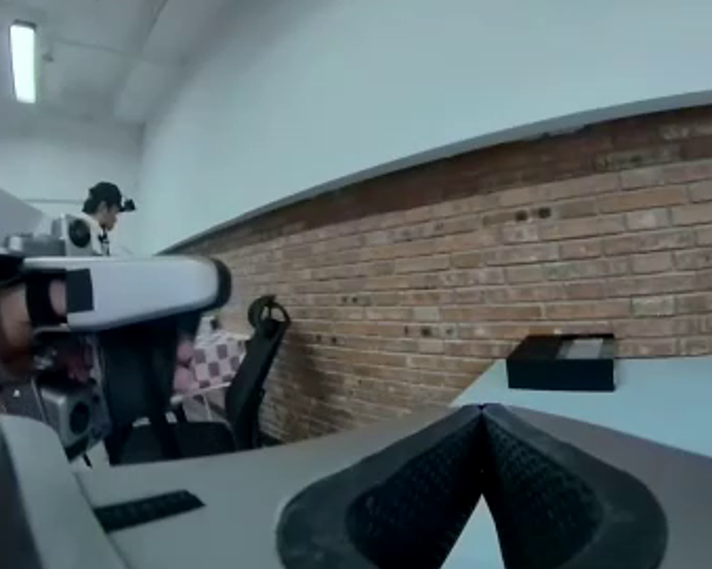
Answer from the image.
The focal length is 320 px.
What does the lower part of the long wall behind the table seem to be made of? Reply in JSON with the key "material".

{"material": "brick"}

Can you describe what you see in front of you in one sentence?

I see my dark gripper fingers over a pale tabletop with a black box on a light surface, a wall behind, and an office chair, another robot arm and a person in a dark cap to the left.

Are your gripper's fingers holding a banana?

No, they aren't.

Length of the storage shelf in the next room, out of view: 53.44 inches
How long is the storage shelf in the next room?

53.44 inches

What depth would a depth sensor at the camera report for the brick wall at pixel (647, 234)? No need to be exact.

About 56 centimetres from the camera.

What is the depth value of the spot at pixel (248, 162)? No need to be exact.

Depth: 167 centimetres.

